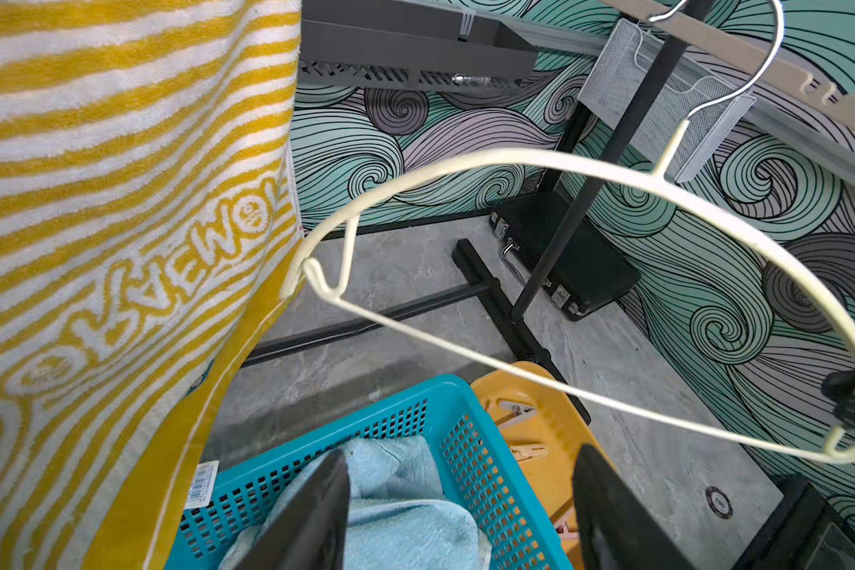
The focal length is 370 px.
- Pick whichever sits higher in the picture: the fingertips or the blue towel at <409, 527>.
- The fingertips
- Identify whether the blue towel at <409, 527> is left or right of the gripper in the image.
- Left
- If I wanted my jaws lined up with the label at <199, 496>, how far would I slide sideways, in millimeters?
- Left by 226 mm
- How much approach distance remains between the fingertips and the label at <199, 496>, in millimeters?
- 129 mm
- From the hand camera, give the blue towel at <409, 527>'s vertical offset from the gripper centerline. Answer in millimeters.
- Down by 285 mm
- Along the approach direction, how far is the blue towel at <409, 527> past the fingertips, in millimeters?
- 135 mm
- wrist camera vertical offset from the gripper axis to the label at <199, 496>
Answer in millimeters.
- Down by 230 mm
